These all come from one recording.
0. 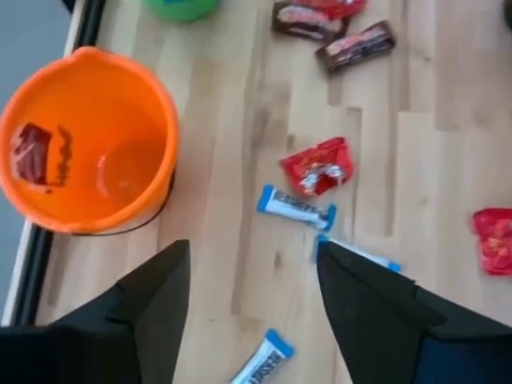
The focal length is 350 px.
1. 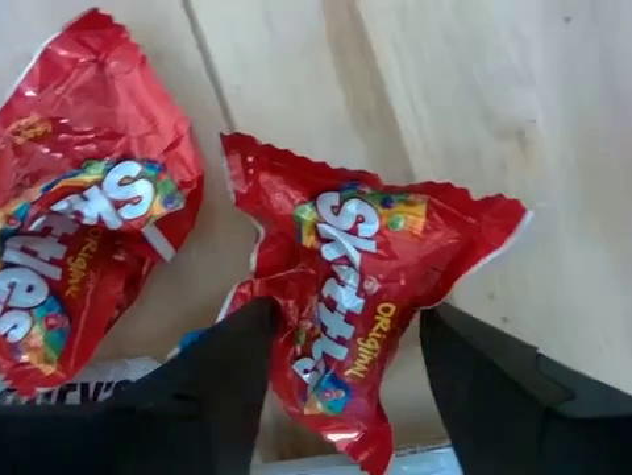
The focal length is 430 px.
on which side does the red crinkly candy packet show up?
Left
